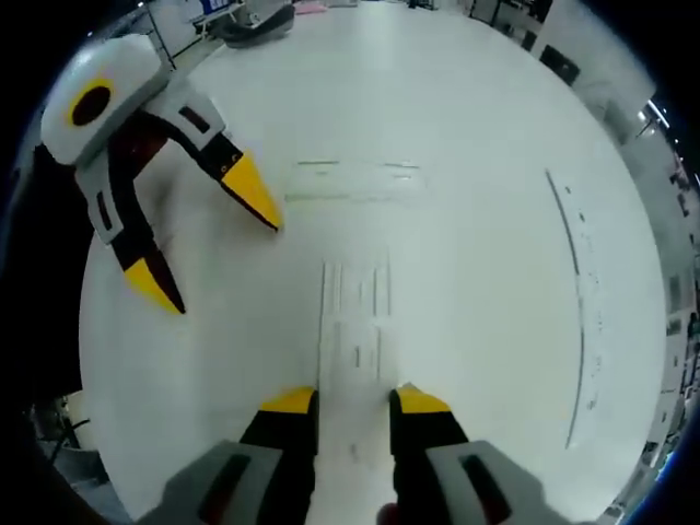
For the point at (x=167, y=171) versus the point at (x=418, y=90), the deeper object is the point at (x=418, y=90).
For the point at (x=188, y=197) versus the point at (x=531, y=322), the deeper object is the point at (x=188, y=197).
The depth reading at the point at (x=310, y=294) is fourteen centimetres.
